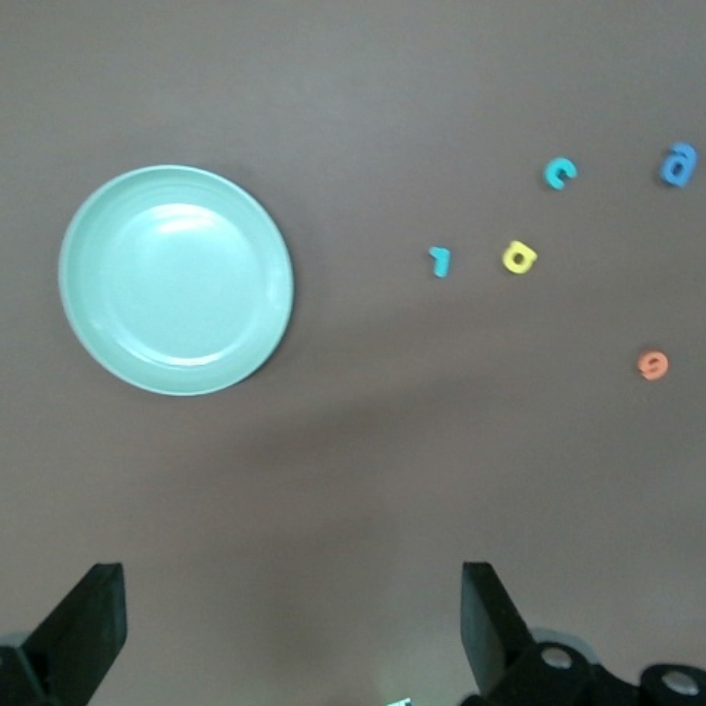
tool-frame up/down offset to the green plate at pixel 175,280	10 cm up
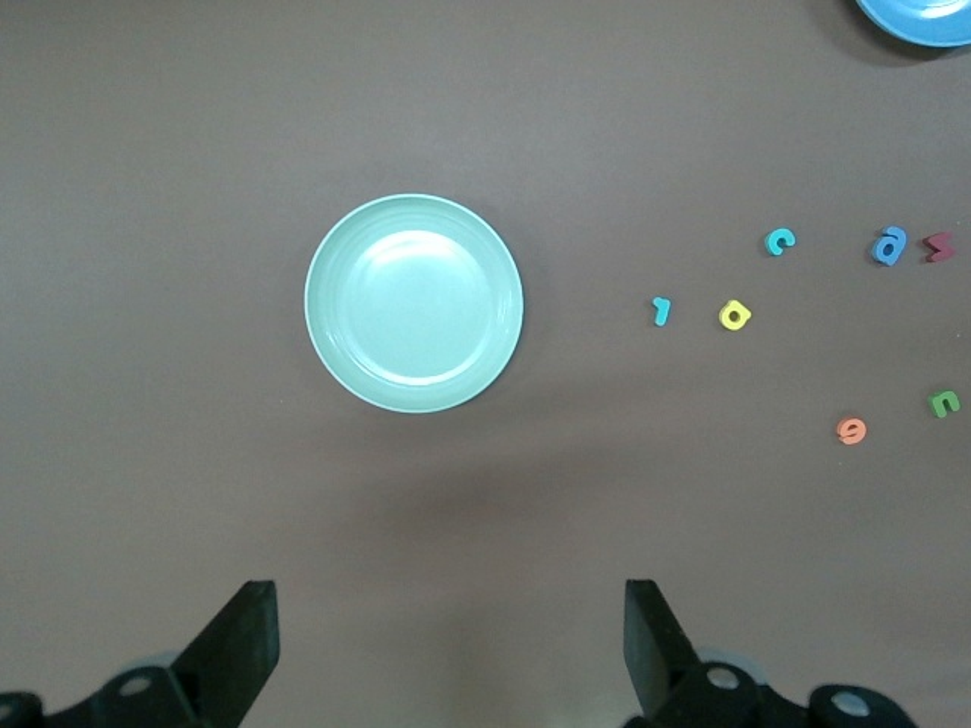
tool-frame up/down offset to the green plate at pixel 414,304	9 cm up
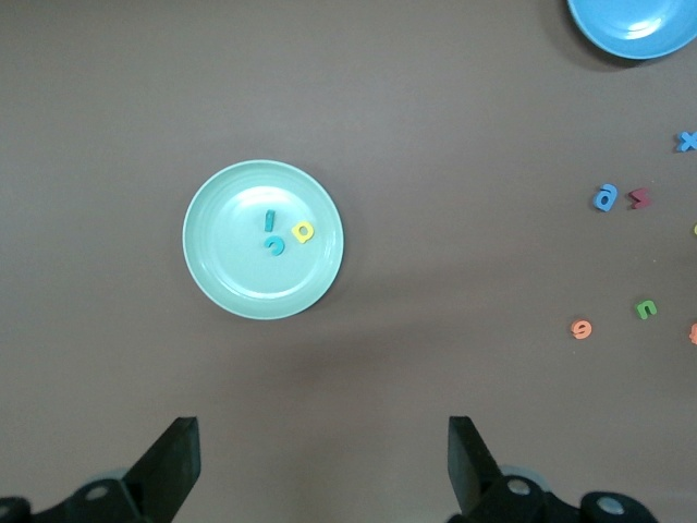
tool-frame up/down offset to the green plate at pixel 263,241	6 cm up
